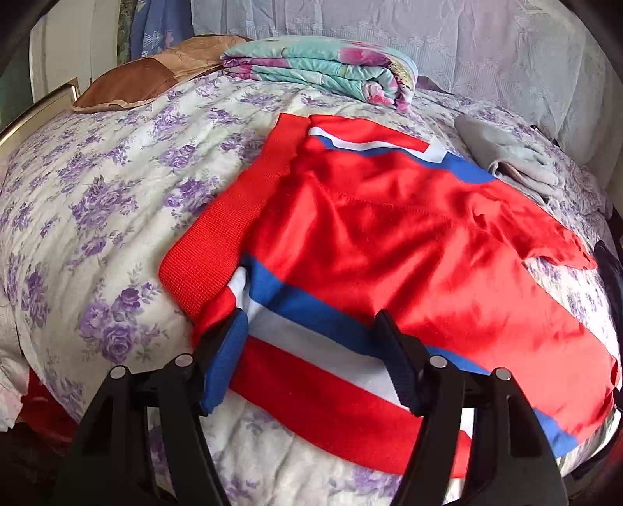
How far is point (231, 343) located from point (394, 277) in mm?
87

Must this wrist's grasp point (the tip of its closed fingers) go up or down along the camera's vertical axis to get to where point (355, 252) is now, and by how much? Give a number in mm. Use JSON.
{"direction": "up", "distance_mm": 37}

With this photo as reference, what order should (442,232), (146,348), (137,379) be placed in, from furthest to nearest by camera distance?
(442,232) → (146,348) → (137,379)

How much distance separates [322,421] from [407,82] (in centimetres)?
51.2

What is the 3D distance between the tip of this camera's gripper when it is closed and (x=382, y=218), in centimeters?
7.8

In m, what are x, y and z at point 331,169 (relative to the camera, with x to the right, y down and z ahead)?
(0.016, -0.063, 0.169)

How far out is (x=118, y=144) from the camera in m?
0.177

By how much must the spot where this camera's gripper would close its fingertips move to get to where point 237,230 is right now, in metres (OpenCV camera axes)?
(-0.041, -0.049, 0.002)

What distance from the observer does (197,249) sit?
0.120 metres

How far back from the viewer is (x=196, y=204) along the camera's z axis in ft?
0.502

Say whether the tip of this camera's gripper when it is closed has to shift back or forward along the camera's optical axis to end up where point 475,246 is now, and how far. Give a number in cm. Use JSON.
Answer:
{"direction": "forward", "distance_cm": 2.2}

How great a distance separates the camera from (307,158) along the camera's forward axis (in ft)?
0.578

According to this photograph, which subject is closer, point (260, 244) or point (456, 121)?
point (260, 244)

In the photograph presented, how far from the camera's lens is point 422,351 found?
0.078m

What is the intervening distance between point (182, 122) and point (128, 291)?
0.247m

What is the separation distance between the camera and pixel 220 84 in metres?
0.360

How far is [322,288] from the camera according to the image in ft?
0.381

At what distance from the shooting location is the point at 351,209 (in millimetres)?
153

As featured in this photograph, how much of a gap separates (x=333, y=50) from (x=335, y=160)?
380 mm

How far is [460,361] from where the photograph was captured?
3.99 inches

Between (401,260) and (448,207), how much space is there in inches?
3.54

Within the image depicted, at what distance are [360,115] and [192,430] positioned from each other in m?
0.394

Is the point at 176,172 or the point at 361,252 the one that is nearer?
the point at 361,252

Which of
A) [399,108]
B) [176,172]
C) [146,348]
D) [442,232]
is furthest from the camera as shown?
[399,108]

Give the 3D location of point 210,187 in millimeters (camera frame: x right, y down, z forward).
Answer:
(-75, -52, 166)

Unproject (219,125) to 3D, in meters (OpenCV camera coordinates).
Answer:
(-0.108, -0.154, 0.241)

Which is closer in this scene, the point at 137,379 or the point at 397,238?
the point at 137,379
